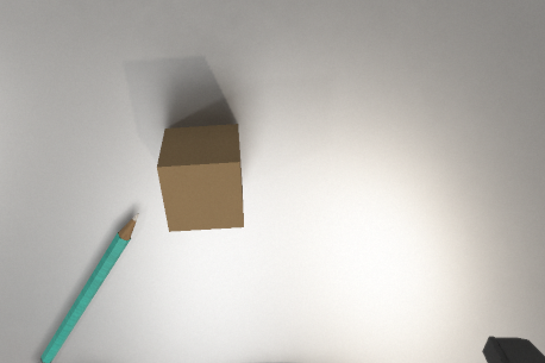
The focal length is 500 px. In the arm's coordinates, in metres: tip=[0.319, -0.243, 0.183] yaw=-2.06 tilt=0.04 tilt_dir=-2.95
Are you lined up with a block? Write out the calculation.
Block: pixel (201, 177)
Where the gripper would land: (231, 83)
Offset right in the image ≈ -0.012 m
Offset up in the image ≈ -0.026 m
Image right, in the arm's axes = (cos(yaw), sin(yaw)) = (cos(-2.06), sin(-2.06)) = (-0.470, -0.883)
Image up, in the arm's axes = (-sin(yaw), cos(yaw)) = (0.883, -0.470)
Move = offset right × image right + offset up × image up = -0.012 × (-0.470, -0.883) + (-0.026) × (0.883, -0.470) = (-0.017, 0.023) m
New position = tip + move = (0.319, -0.243) + (-0.017, 0.023) = (0.302, -0.220) m
Length of the move = √((-0.017)² + 0.023²) = 0.029 m
Lined up (within 0.02 m)? 0.029 ≥ 0.02, so no
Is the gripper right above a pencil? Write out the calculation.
Pencil: pixel (86, 295)
Where the gripper would land: (231, 83)
Offset right in the image ≈ -0.079 m
Offset up in the image ≈ -0.119 m
Image right, in the arm's axes = (cos(yaw), sin(yaw)) = (cos(-2.06), sin(-2.06)) = (-0.470, -0.883)
Image up, in the arm's axes = (-sin(yaw), cos(yaw)) = (0.883, -0.470)
Move = offset right × image right + offset up × image up = -0.079 × (-0.470, -0.883) + (-0.119) × (0.883, -0.470) = (-0.068, 0.126) m
New position = tip + move = (0.319, -0.243) + (-0.068, 0.126) = (0.251, -0.117) m
Length of the move = √((-0.068)² + 0.126²) = 0.143 m
Lined up (within 0.02 m)? 0.143 ≥ 0.02, so no
